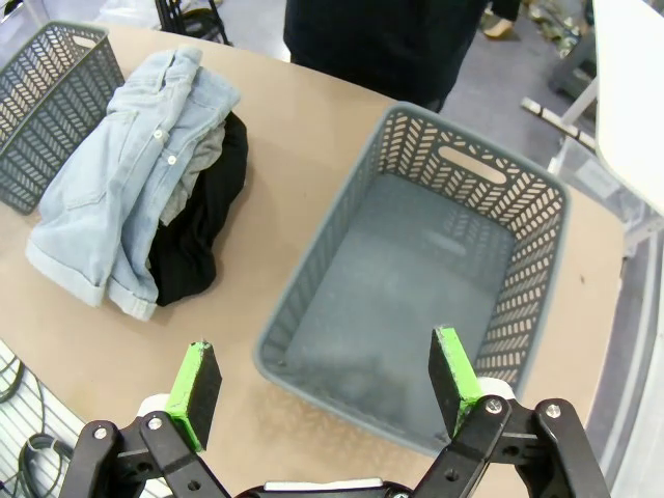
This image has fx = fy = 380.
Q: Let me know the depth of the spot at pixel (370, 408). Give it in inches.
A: approximately 15.3 in
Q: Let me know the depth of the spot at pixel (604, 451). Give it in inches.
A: approximately 44.2 in
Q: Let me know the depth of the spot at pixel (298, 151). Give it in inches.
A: approximately 19.4 in
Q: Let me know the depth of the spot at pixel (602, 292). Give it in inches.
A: approximately 17.4 in
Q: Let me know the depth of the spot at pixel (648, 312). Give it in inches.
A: approximately 51.5 in
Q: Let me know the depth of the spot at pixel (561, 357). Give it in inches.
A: approximately 16.3 in
